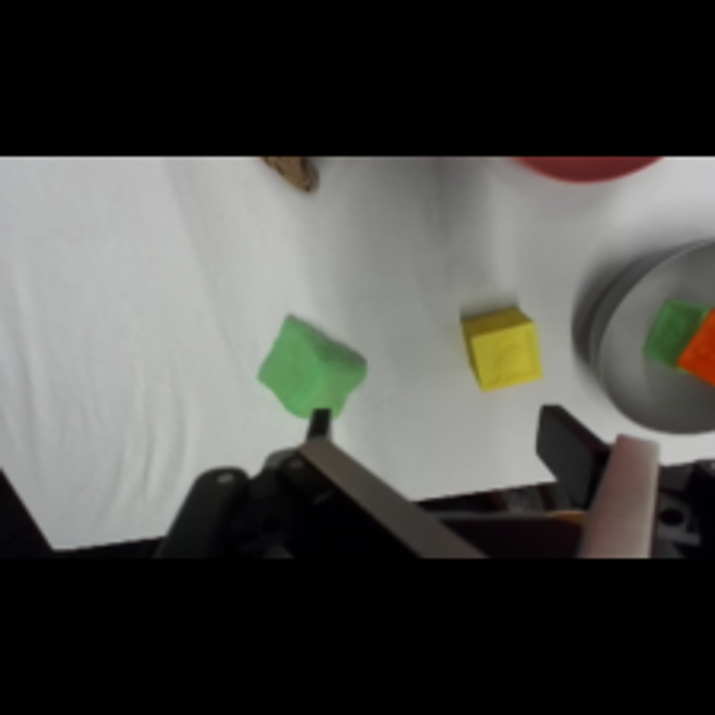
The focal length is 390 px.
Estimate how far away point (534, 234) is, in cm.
35.5
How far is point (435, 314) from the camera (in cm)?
38.8
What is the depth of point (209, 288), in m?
0.391
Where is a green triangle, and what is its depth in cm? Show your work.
Pixel: (311, 368)
Endpoints: (273, 351), (346, 396)
Size in the image = √((346 - 273)² + (396 - 351)²) = 86 px
Actual size ≈ 8.8 cm
Depth = focal length · actual size / size in the image = 390 · 8.8 / 86 = 39.9 cm
